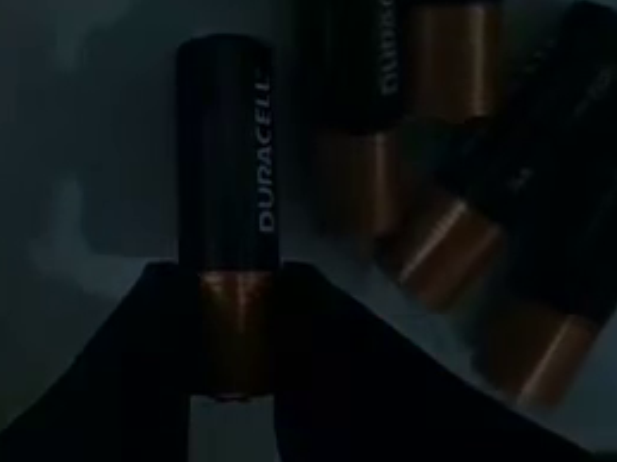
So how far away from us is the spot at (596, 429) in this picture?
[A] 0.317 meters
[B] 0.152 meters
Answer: [B]
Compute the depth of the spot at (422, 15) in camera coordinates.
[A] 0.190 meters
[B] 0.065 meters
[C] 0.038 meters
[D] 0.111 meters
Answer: [D]
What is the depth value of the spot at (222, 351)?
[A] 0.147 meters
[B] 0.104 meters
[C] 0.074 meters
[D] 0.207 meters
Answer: [B]
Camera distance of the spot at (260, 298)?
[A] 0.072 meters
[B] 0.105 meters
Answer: [B]
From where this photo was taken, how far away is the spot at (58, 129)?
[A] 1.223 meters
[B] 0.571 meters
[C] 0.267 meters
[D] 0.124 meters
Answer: [D]
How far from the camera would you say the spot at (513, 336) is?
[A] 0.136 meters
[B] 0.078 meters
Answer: [A]
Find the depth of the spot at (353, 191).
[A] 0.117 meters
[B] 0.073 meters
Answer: [A]
